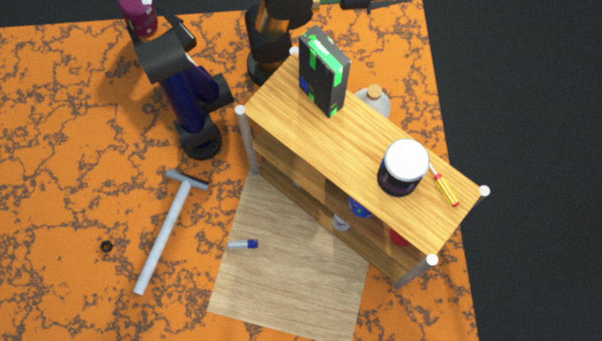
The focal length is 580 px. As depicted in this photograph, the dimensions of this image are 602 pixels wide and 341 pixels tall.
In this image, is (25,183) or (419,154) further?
(25,183)

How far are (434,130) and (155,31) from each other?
77.0 cm

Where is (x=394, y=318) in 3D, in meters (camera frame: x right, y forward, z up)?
(0.217, 1.354, -0.344)

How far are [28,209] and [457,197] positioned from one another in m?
1.031

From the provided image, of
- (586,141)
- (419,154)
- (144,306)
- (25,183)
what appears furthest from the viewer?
(586,141)

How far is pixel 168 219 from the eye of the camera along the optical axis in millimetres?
1400

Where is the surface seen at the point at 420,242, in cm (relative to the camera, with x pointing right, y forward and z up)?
(20.9, 101.6, -12.6)

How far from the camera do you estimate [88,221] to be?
4.675 feet

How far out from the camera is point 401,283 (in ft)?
4.207

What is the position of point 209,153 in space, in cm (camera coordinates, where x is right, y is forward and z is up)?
(-22.6, 144.3, 4.3)

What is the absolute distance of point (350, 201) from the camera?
1194mm

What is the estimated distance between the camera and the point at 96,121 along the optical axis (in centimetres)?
150.5

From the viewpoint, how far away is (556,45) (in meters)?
2.604

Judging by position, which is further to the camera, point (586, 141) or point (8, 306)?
point (586, 141)

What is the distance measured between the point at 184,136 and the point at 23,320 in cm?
56.8

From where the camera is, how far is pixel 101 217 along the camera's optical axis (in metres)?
1.428

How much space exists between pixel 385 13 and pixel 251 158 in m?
0.596

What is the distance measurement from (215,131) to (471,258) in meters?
1.359

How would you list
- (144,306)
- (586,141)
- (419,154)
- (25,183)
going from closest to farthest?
(419,154), (144,306), (25,183), (586,141)

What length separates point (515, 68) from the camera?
8.430 ft

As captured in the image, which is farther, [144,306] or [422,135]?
[422,135]

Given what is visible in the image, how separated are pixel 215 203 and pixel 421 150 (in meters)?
0.645

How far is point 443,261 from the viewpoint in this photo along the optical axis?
4.574 ft
